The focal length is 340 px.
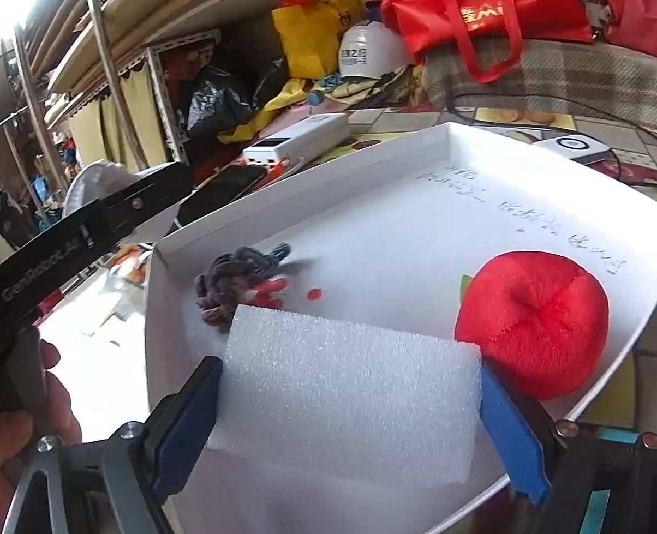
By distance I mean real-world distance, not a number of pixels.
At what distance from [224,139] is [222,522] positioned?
1130 mm

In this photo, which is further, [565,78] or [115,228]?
[565,78]

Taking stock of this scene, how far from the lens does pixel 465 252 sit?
0.207 m

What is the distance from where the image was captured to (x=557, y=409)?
0.112 meters

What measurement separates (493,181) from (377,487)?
0.853 feet

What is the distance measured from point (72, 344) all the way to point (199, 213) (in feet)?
0.617

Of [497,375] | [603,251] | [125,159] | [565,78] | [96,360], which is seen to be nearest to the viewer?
[497,375]

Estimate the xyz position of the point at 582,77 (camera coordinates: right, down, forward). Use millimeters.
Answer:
(445, -341, 399)

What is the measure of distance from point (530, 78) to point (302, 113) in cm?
55.2

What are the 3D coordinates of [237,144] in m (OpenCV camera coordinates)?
(-0.326, -0.433, 1.111)

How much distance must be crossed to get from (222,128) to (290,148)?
663 millimetres

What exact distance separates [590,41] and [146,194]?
2.371 feet

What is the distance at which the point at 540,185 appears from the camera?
8.96 inches

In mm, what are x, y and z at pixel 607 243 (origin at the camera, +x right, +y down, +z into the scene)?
(193, -17, 175)

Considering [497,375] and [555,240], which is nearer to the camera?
[497,375]

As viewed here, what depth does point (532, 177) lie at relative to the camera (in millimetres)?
232

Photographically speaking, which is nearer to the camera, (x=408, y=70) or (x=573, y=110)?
(x=573, y=110)

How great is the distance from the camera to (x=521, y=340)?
96 millimetres

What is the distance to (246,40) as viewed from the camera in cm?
99.2

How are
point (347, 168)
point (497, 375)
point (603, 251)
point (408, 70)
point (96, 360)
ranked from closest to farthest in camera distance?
point (497, 375) < point (603, 251) < point (96, 360) < point (347, 168) < point (408, 70)

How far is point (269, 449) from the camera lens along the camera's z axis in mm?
96

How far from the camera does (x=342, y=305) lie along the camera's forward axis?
198 mm

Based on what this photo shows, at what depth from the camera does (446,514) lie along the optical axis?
97 millimetres
